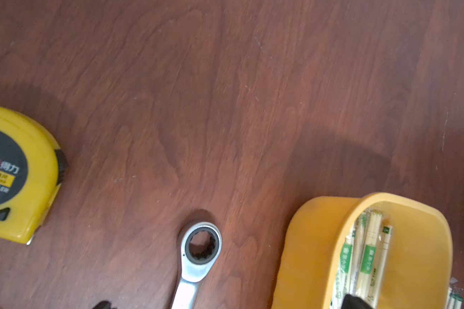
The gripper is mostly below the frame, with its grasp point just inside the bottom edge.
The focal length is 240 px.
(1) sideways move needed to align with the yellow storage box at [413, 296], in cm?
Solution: Right by 18.8 centimeters
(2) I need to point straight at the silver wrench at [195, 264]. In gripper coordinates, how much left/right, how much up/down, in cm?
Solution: Left by 2.6 centimeters; down by 4.5 centimeters
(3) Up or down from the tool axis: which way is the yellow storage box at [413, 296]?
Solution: Down
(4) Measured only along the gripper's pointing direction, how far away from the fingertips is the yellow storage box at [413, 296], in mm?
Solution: About 102 millimeters
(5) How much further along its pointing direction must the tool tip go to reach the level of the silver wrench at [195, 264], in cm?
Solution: About 5.9 centimeters
